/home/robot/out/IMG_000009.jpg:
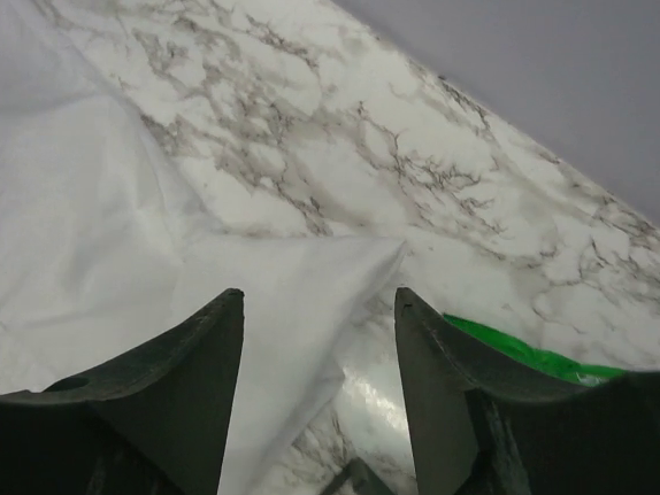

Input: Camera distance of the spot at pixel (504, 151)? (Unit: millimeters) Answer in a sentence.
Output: Relative to the camera, the spot at pixel (504, 151) sits at a depth of 469 millimetres.
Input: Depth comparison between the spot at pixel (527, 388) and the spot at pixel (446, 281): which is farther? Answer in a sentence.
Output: Of the spot at pixel (527, 388) and the spot at pixel (446, 281), the one with the larger depth is the spot at pixel (446, 281).
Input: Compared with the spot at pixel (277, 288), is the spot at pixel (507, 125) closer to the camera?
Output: No
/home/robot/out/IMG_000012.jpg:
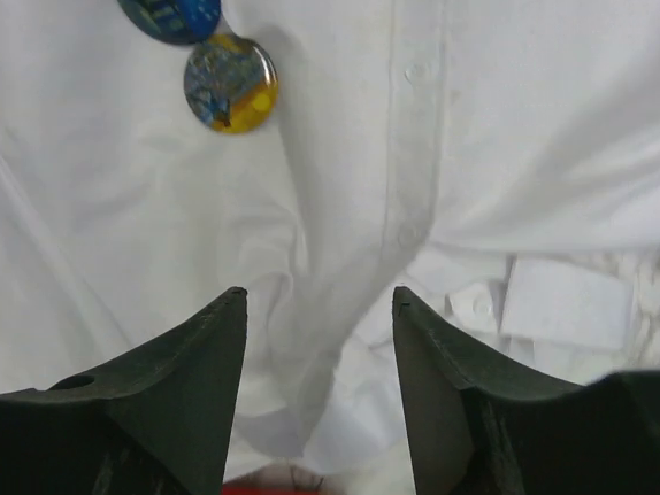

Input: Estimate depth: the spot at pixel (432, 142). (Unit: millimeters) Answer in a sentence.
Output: The picture puts the spot at pixel (432, 142) at a depth of 240 millimetres.
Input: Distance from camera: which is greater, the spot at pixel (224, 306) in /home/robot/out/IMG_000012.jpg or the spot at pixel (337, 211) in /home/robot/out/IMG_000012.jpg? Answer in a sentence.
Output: Given the spot at pixel (224, 306) in /home/robot/out/IMG_000012.jpg and the spot at pixel (337, 211) in /home/robot/out/IMG_000012.jpg, the farther one from the lens is the spot at pixel (337, 211) in /home/robot/out/IMG_000012.jpg.
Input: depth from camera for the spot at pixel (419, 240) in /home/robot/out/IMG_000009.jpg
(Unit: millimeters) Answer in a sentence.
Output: From the look of it, the spot at pixel (419, 240) in /home/robot/out/IMG_000009.jpg is 439 millimetres from the camera.
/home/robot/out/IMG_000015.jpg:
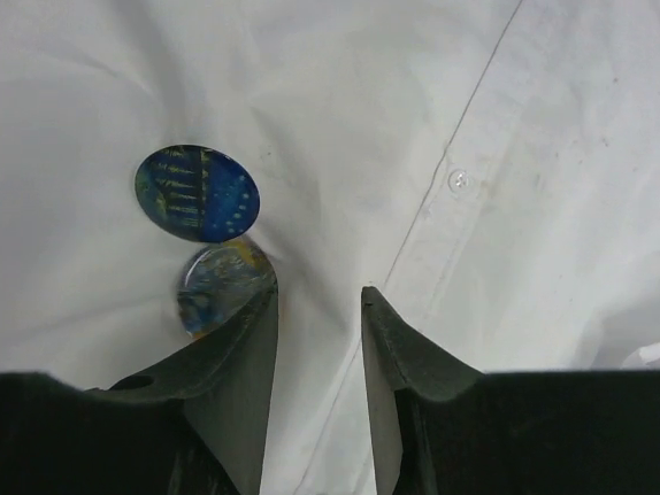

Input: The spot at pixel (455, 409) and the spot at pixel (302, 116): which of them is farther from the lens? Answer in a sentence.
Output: Between the spot at pixel (455, 409) and the spot at pixel (302, 116), the more distant from the lens is the spot at pixel (302, 116).
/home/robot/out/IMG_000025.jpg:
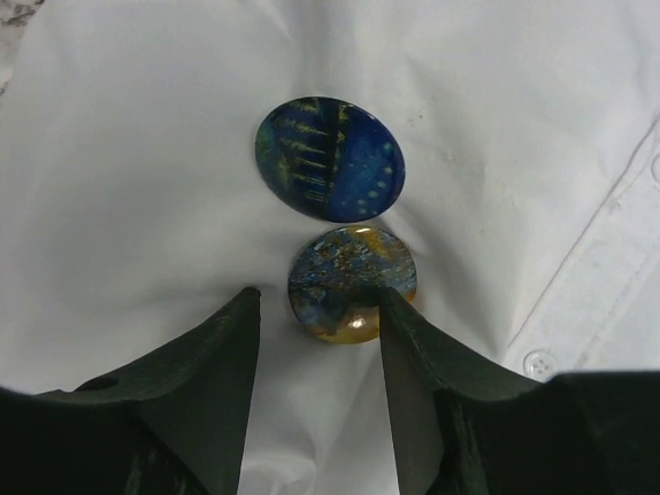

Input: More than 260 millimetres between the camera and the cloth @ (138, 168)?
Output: No
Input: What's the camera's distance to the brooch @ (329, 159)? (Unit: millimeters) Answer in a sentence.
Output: The picture puts the brooch @ (329, 159) at a depth of 133 millimetres.
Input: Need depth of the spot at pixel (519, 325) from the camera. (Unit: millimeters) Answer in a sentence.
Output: The spot at pixel (519, 325) is at a depth of 178 millimetres.
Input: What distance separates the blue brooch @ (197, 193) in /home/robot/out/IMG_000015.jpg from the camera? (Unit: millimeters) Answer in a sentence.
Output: In camera coordinates, the blue brooch @ (197, 193) in /home/robot/out/IMG_000015.jpg has a depth of 172 millimetres.
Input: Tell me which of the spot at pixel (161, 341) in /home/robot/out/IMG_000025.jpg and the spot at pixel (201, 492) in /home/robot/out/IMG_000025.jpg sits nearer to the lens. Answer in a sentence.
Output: Of the two, the spot at pixel (161, 341) in /home/robot/out/IMG_000025.jpg and the spot at pixel (201, 492) in /home/robot/out/IMG_000025.jpg, the one nearest the camera is the spot at pixel (201, 492) in /home/robot/out/IMG_000025.jpg.
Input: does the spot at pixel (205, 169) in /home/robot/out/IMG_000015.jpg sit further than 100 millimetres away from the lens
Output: Yes
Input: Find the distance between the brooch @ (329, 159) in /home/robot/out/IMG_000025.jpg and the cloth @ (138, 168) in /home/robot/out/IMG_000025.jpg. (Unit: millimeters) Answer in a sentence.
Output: Going straight from the brooch @ (329, 159) in /home/robot/out/IMG_000025.jpg to the cloth @ (138, 168) in /home/robot/out/IMG_000025.jpg covers 56 millimetres.
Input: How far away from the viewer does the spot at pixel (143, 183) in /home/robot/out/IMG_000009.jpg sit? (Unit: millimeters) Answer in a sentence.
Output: Seen from the camera, the spot at pixel (143, 183) in /home/robot/out/IMG_000009.jpg lies at a depth of 438 millimetres.
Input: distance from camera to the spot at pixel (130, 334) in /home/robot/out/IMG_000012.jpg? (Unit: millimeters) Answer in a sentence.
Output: Along the camera's viewing axis, the spot at pixel (130, 334) in /home/robot/out/IMG_000012.jpg is 235 millimetres out.
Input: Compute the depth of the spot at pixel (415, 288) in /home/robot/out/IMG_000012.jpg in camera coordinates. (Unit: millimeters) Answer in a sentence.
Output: Looking through the camera, the spot at pixel (415, 288) in /home/robot/out/IMG_000012.jpg is about 264 millimetres away.
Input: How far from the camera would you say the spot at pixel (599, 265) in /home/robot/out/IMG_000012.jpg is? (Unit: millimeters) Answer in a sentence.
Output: The spot at pixel (599, 265) in /home/robot/out/IMG_000012.jpg lies at roughly 290 millimetres from the camera.
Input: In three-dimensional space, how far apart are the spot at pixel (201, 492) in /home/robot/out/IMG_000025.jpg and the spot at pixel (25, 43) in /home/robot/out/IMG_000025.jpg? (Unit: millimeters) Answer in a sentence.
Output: The 3D distance between the spot at pixel (201, 492) in /home/robot/out/IMG_000025.jpg and the spot at pixel (25, 43) in /home/robot/out/IMG_000025.jpg comes to 119 millimetres.
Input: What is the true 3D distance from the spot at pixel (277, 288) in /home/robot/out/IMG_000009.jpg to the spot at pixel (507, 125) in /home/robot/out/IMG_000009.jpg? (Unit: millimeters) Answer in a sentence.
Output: From the spot at pixel (277, 288) in /home/robot/out/IMG_000009.jpg to the spot at pixel (507, 125) in /home/robot/out/IMG_000009.jpg it is 301 millimetres.
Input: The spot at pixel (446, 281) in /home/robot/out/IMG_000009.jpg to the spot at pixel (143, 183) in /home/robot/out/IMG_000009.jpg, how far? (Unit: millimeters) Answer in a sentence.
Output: Taking depth into account, the spot at pixel (446, 281) in /home/robot/out/IMG_000009.jpg and the spot at pixel (143, 183) in /home/robot/out/IMG_000009.jpg are 308 millimetres apart.
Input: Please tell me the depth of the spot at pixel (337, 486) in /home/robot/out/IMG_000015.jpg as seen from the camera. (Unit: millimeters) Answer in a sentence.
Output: The spot at pixel (337, 486) in /home/robot/out/IMG_000015.jpg has a depth from the camera of 247 millimetres.
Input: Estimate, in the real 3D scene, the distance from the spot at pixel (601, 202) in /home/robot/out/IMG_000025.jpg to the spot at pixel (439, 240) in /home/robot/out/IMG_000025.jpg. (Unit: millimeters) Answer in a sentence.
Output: As the crow flies, the spot at pixel (601, 202) in /home/robot/out/IMG_000025.jpg to the spot at pixel (439, 240) in /home/robot/out/IMG_000025.jpg is 63 millimetres.
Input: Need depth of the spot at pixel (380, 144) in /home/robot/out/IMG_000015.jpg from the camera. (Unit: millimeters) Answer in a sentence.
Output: The picture puts the spot at pixel (380, 144) in /home/robot/out/IMG_000015.jpg at a depth of 203 millimetres.
